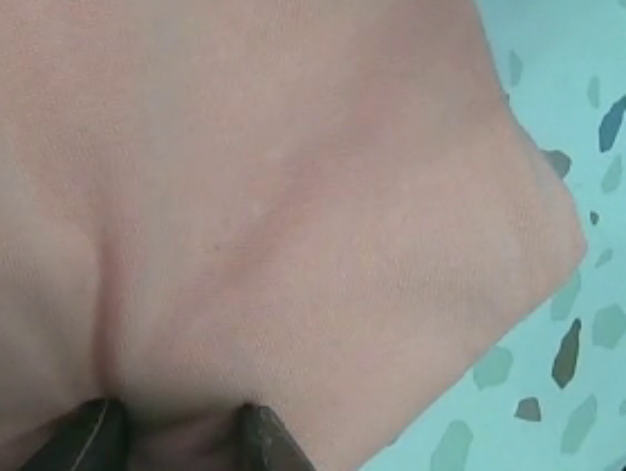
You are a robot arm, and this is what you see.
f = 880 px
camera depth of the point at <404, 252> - 159 mm.
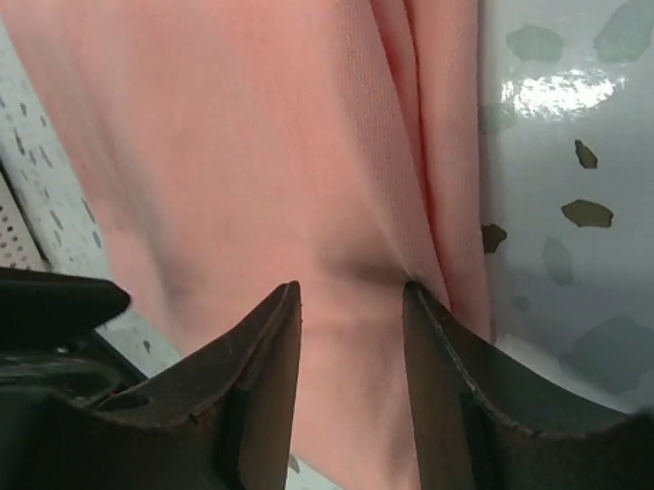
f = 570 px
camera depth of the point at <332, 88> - 127 mm.
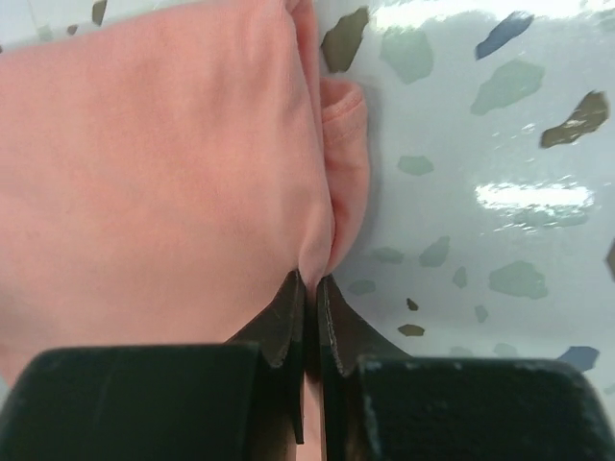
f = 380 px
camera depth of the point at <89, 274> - 173 mm.
